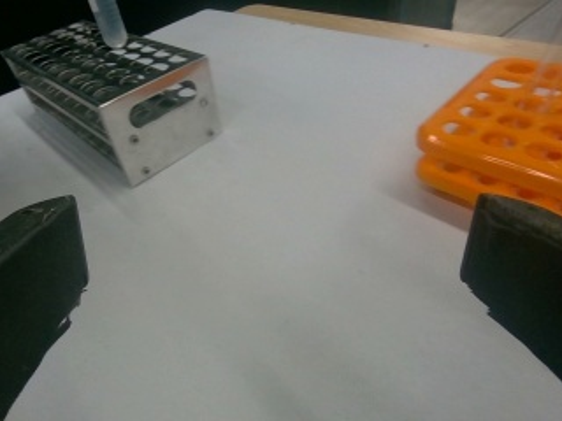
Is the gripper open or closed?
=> It's open
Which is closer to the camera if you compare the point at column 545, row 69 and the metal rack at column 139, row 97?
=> point at column 545, row 69
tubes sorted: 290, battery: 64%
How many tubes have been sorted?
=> 290 tubes have been sorted.
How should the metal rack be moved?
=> Grip it firmly and keep it level so that nothing in it tips or falls out.
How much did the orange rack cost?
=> Can't tell from the photo
